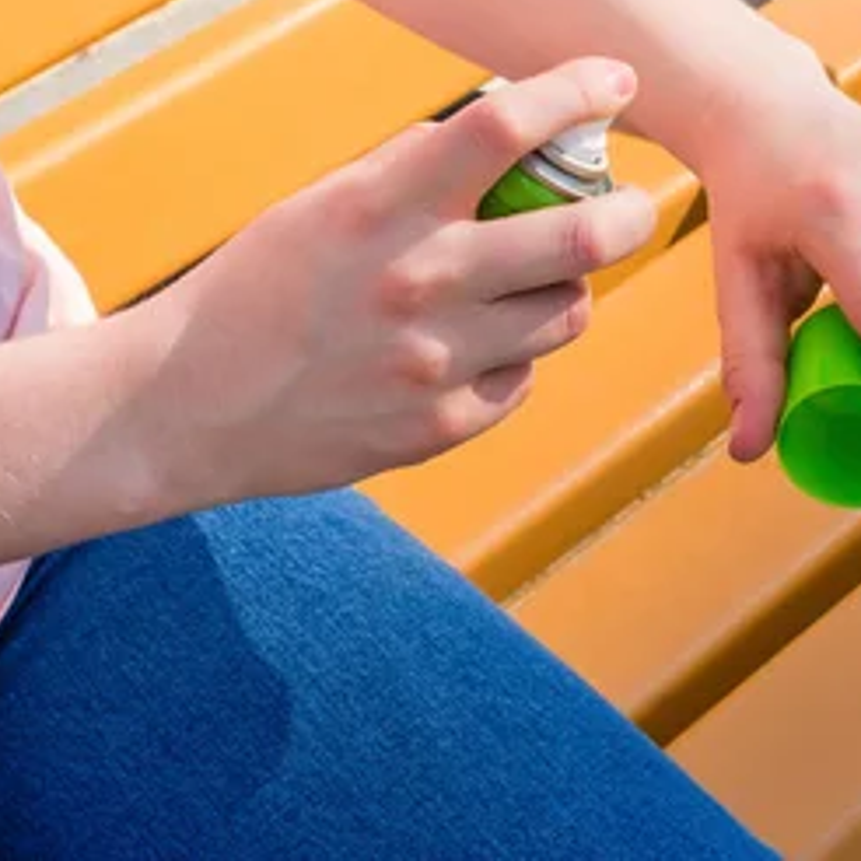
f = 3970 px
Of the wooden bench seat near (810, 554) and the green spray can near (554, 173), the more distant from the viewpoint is the wooden bench seat.
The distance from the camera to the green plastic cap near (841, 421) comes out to 1.3 metres.
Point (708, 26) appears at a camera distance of 1.3 metres.
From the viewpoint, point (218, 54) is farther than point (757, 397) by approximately 0.3 metres.
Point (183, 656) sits 1.3 metres from the camera.
